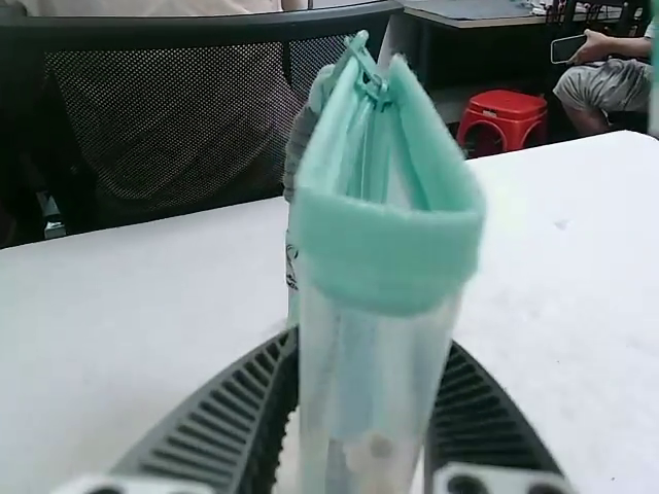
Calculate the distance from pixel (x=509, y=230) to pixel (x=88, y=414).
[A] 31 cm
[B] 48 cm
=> [A] 31 cm
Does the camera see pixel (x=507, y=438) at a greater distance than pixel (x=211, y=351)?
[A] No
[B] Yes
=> [A] No
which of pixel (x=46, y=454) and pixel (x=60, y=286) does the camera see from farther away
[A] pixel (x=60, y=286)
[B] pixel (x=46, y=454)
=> [A] pixel (x=60, y=286)
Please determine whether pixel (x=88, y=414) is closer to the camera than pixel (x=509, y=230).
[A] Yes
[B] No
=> [A] Yes
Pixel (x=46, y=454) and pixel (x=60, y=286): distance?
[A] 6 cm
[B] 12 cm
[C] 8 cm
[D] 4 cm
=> [B] 12 cm
